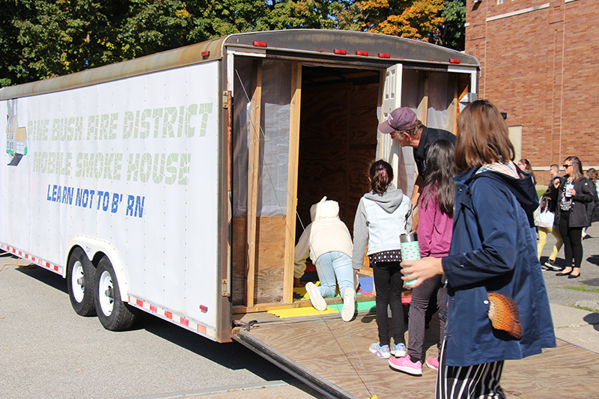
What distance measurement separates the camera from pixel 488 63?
950 inches

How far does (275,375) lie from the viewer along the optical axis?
5.40 m

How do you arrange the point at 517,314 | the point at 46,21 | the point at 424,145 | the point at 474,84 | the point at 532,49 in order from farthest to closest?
the point at 532,49
the point at 46,21
the point at 474,84
the point at 424,145
the point at 517,314

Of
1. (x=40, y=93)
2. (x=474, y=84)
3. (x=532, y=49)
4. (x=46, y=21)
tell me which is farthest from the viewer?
(x=532, y=49)

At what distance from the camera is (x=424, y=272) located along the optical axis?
8.79 feet

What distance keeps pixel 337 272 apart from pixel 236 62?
2.58m

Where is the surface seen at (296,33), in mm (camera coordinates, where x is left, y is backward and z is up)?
(31, -5195, 1545)

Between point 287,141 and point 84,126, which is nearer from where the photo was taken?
point 287,141

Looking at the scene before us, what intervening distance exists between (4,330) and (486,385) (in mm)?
6040

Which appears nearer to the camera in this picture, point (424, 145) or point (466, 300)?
point (466, 300)

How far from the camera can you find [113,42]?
60.7 feet

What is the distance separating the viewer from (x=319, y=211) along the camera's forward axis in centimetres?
701

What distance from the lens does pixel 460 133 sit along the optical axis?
2.75 m

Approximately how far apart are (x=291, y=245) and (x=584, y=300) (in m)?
4.86

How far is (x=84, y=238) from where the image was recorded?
7.02 meters

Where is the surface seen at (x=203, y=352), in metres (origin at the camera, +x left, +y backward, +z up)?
(1.05, -6.09, -1.67)

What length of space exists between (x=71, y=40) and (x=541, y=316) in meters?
16.9

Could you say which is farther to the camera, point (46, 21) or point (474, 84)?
point (46, 21)

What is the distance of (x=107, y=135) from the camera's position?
6.56 m

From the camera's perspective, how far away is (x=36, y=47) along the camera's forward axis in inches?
679

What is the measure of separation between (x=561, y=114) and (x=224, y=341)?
20.8 metres

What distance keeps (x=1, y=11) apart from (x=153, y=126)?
16.0 metres

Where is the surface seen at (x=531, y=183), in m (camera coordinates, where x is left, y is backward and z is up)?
(-1.12, -2.70, 0.08)
